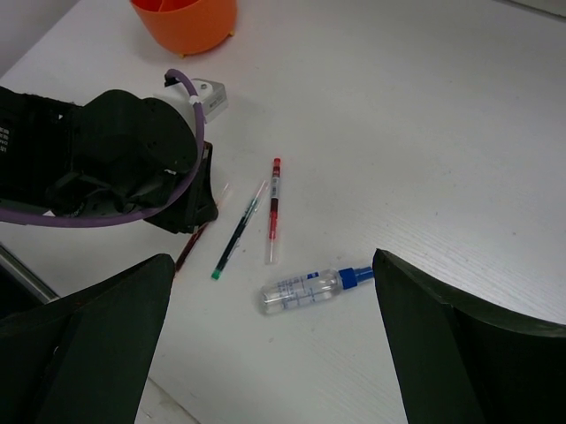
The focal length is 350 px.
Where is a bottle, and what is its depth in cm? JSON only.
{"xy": [309, 289], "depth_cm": 38.2}
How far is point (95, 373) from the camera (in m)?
0.089
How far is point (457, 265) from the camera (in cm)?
39.6
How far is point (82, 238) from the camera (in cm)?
47.1
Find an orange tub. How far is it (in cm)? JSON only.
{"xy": [189, 26], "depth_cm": 49.2}
